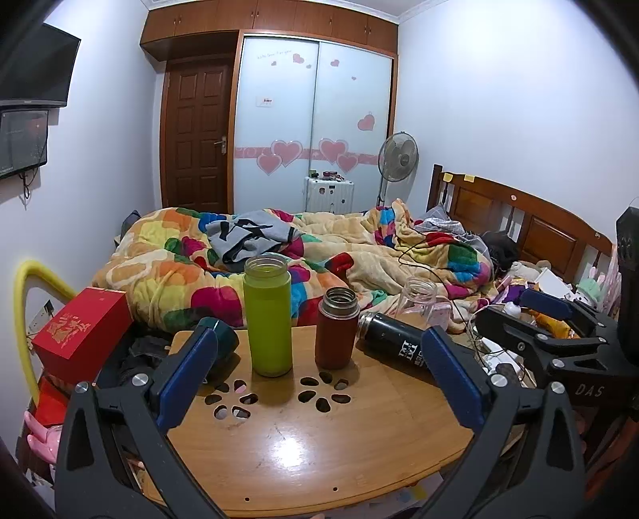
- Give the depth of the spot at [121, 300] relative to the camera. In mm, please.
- About 458 mm
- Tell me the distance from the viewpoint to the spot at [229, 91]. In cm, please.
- About 213.7 cm
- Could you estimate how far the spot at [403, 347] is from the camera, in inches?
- About 14.4 in
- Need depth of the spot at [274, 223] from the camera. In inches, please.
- About 39.5 in
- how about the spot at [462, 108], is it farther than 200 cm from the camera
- No
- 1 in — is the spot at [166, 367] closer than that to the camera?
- No
